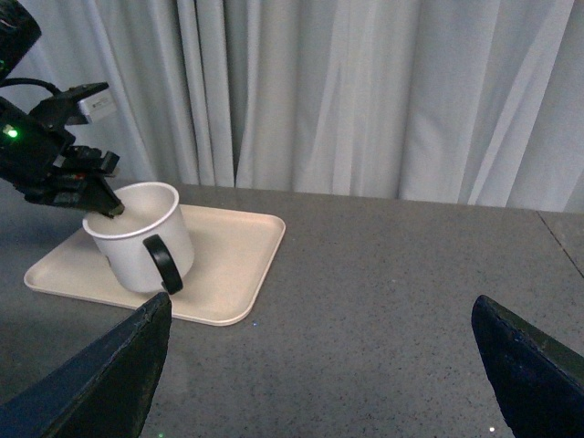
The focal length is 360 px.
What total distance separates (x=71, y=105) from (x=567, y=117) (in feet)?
2.028

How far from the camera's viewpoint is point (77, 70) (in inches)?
25.38

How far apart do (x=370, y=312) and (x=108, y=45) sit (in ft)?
1.876

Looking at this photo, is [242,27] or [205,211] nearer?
[242,27]

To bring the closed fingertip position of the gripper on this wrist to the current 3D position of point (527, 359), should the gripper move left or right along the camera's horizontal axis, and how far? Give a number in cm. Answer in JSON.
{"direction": "right", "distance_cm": 4.3}

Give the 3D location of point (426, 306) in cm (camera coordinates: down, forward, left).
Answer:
(9.8, 42.8, -15.8)

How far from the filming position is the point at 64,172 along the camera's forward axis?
0.363 m

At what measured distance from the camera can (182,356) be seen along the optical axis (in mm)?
372

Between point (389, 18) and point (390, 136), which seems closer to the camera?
point (389, 18)

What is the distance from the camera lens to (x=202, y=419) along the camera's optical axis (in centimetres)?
31.6

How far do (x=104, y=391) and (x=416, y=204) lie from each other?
0.623m

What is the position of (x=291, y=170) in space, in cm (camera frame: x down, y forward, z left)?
(-9.7, 66.5, 0.2)

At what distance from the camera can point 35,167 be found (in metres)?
0.324

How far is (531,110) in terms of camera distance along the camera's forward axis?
50.1 cm

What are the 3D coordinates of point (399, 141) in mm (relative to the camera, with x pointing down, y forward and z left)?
(-136, 607, -179)

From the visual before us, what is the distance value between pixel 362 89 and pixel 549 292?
372 millimetres

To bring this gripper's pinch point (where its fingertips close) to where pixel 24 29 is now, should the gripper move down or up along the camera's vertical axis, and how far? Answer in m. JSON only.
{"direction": "up", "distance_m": 0.189}

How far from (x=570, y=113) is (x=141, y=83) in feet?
2.208

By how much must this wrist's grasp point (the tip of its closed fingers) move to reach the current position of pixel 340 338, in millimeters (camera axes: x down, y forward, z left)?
(100, 288, -44)

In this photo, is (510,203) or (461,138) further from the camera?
(510,203)

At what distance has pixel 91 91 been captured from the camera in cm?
36.3

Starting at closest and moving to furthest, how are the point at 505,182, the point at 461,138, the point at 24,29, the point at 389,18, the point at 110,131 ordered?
the point at 24,29 → the point at 389,18 → the point at 461,138 → the point at 505,182 → the point at 110,131

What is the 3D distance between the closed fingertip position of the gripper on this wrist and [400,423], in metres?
0.271

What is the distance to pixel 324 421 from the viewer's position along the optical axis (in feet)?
1.026

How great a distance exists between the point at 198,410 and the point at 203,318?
0.105 metres

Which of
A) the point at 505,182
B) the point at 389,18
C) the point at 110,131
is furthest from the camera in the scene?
the point at 110,131

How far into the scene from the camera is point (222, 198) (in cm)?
66.4
